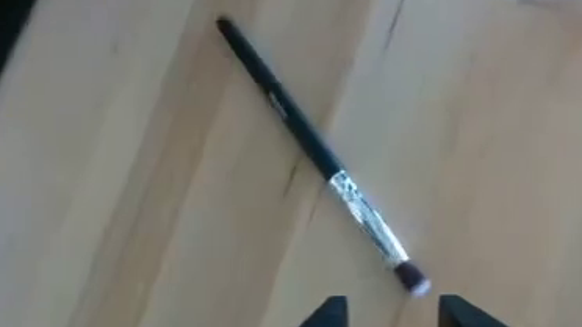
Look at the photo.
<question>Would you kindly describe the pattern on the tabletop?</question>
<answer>It has a wood-grain pattern with lighter and darker bands and a few dark streaks.</answer>
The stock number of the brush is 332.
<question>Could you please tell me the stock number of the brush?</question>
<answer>The stock number of the brush is 332.</answer>
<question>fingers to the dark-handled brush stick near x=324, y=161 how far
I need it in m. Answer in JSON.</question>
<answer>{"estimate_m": 0.097}</answer>
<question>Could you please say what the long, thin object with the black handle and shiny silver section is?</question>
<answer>It appears to be a makeup brush.</answer>
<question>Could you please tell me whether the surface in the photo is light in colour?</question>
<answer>Yes, the surface is a light colour.</answer>
